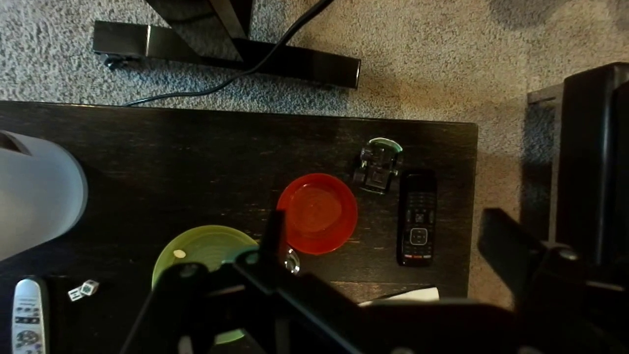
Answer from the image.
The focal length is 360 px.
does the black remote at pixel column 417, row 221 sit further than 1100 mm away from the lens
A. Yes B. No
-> B
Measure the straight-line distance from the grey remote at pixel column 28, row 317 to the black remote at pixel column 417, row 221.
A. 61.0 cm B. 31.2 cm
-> A
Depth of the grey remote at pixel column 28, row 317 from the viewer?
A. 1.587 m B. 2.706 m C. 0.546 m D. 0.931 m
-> C
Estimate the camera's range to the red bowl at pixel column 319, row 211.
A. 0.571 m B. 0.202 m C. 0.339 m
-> A
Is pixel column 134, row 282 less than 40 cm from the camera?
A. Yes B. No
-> B
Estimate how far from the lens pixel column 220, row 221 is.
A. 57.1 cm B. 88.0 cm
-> A
